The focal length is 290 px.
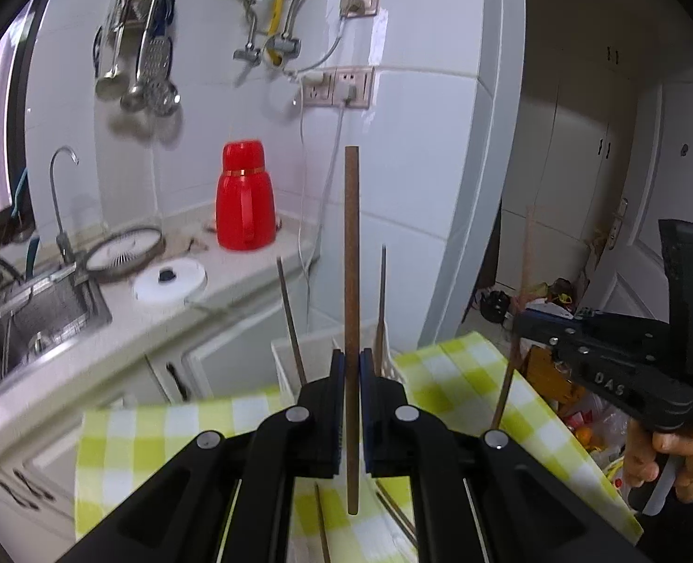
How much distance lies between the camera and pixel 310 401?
87 millimetres

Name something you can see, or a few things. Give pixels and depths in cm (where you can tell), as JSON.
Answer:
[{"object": "long brown wooden chopstick", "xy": [352, 260]}, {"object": "yellow-and-white checked cloth", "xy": [471, 368], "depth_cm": 49.5}]

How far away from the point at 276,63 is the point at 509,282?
2.245 m

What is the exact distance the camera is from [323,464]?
0.066 m

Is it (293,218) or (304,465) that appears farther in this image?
(293,218)

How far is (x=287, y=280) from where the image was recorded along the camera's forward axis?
2.114ft

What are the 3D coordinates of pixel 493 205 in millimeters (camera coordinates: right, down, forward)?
(338, -177, 590)

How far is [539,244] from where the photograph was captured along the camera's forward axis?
6.077 ft

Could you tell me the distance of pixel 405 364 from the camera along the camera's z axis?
1.634 ft

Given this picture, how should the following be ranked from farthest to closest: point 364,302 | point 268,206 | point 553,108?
point 553,108
point 364,302
point 268,206

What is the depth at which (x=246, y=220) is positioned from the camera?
52.7 cm

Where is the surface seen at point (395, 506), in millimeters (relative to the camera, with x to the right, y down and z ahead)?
(60, 281, 275)

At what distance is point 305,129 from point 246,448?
641 mm

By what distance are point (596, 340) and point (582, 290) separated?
208.1cm

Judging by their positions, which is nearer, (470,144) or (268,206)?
(470,144)

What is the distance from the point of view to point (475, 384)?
1.513 feet

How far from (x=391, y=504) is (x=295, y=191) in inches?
25.94

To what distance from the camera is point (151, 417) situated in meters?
0.335
